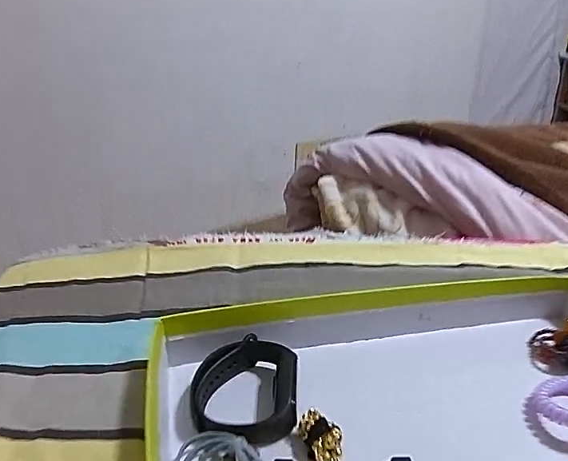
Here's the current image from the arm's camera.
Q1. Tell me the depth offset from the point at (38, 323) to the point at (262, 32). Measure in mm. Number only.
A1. 949

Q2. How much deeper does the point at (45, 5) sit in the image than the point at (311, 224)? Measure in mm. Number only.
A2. 191

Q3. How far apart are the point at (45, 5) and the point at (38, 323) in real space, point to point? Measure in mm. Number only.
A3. 939

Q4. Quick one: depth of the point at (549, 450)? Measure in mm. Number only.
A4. 202

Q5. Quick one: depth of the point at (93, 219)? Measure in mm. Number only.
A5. 1193

